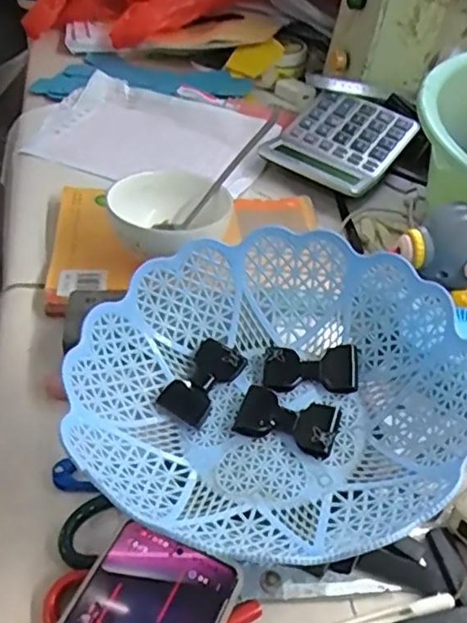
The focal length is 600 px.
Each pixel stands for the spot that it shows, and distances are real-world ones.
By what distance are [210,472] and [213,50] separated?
0.74 metres

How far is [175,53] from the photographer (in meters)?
0.92

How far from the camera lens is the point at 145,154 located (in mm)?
732

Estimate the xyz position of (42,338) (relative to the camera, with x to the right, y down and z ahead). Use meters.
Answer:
(-0.148, 0.021, 0.469)

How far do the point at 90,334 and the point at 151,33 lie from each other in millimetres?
611

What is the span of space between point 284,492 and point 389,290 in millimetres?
156

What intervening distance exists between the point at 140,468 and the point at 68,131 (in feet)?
1.64

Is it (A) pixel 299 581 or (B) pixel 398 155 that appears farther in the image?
(B) pixel 398 155

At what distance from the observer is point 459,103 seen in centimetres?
61.9

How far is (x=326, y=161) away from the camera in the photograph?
69.2 cm

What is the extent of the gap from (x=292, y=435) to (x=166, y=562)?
0.11m

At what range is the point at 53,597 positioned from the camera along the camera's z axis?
1.051 feet

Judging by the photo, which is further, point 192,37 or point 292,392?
point 192,37

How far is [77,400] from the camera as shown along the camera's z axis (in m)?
0.37

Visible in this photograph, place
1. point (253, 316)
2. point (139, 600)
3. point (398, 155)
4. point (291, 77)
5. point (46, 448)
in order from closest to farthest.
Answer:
point (139, 600) → point (46, 448) → point (253, 316) → point (398, 155) → point (291, 77)

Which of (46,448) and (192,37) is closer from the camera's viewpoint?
(46,448)

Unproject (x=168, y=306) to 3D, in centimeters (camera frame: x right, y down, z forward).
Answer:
(-4.8, -0.4, 44.0)

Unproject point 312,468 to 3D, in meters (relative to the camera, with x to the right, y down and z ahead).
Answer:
(0.050, 0.099, 0.379)

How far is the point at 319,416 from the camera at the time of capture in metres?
0.40

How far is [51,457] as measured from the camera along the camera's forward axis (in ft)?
1.30

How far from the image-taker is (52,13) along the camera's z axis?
919 mm

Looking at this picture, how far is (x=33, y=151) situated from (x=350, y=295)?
44.6cm

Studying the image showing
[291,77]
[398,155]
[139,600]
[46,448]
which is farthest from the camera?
[291,77]
